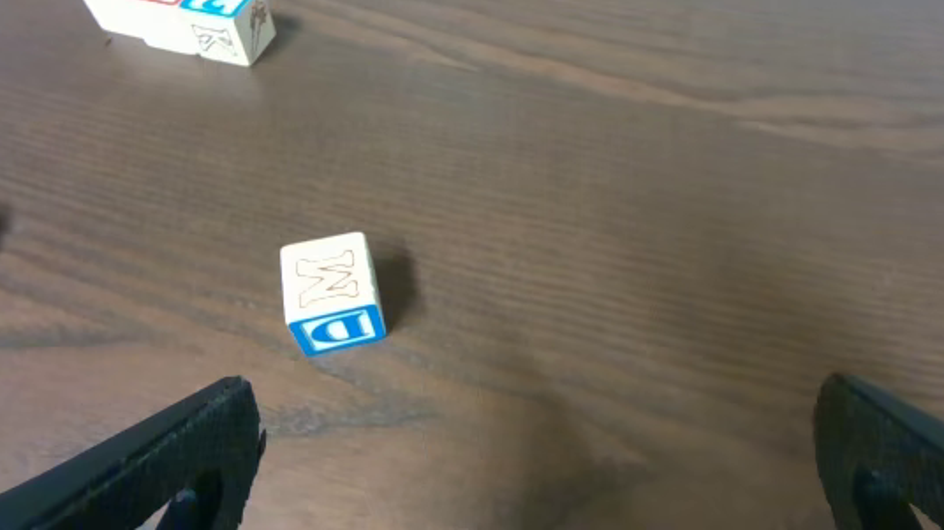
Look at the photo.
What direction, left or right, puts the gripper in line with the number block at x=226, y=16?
left
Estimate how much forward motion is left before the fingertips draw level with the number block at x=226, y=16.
around 0.21 meters
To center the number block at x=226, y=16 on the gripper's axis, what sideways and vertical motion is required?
0.15 meters to the left, then 0.04 meters up
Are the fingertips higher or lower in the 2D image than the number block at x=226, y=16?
lower
